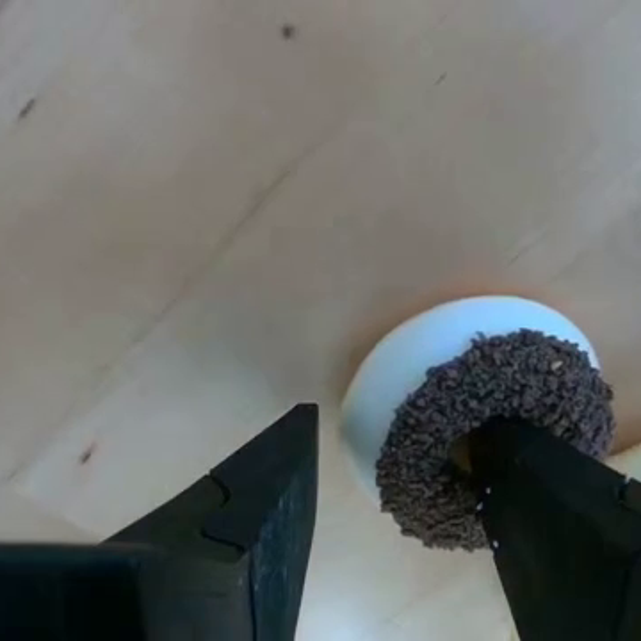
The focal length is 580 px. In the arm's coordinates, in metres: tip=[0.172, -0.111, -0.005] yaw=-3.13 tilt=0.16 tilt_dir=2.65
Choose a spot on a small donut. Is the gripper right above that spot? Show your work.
Small donut: at (476, 383)
Going straight down, the gripper lands at: (376, 427)
Error right in the image: about 0.013 m
Error up in the image: about 0.017 m
Image right, in the arm's axes = (cos(yaw), sin(yaw)) = (cos(-3.13), sin(-3.13)) = (-1.000, -0.012)
Image up, in the arm's axes = (-sin(yaw), cos(yaw)) = (0.012, -1.000)
Move = error right * image right + error up * image up = 0.013 * (-1.000, -0.012) + 0.017 * (0.012, -1.000) = (-0.013, -0.017) m
Goal = tip + move = (0.172, -0.111) + (-0.013, -0.017) = (0.159, -0.128) m
Distance to move = sqrt((-0.013)^2 + (-0.017)^2) = 0.021 m
Lined up (within 0.02 m)? 0.021 >= 0.02, so no
